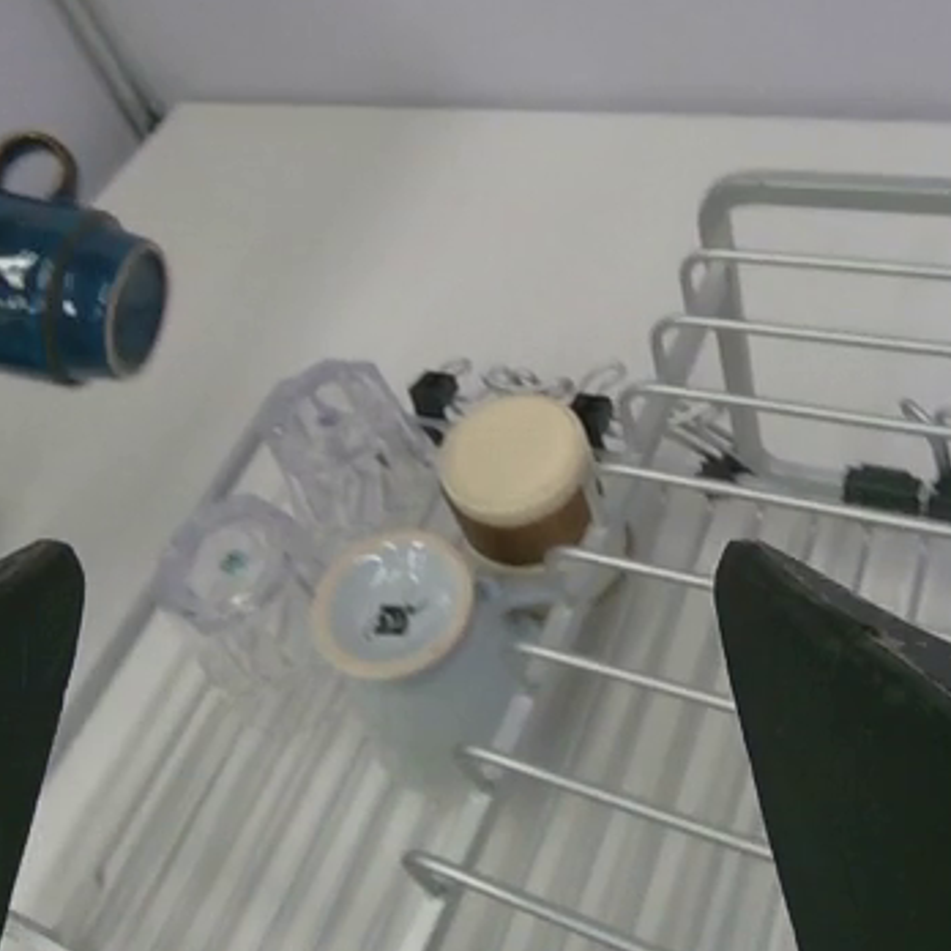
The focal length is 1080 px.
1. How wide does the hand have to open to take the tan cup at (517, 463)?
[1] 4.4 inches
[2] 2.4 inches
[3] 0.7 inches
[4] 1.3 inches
[2]
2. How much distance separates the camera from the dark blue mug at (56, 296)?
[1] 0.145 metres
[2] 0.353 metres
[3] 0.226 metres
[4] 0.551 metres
[2]
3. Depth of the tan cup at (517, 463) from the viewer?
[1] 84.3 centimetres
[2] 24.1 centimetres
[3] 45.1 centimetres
[3]
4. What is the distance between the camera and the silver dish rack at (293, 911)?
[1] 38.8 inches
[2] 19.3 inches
[2]
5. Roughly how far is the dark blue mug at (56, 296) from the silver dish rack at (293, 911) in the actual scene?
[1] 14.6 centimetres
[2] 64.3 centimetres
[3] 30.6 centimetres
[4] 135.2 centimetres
[3]
